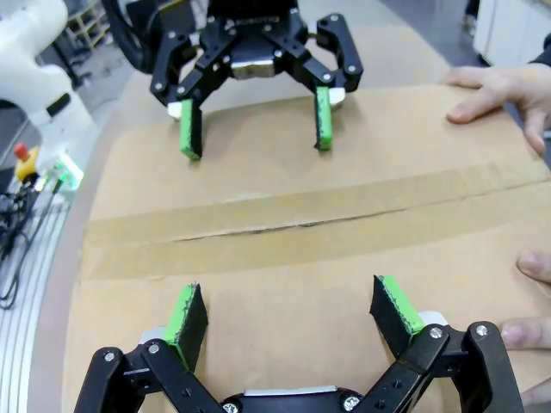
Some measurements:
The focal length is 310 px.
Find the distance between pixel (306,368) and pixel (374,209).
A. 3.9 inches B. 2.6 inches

A.

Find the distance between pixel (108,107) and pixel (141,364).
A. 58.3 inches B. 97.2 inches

B.

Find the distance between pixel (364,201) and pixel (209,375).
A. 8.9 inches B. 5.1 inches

B.

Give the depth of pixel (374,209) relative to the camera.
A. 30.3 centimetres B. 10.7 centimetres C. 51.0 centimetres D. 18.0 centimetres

D.

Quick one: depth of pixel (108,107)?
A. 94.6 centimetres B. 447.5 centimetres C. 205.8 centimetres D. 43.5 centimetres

C.

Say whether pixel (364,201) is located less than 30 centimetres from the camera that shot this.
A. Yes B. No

A.

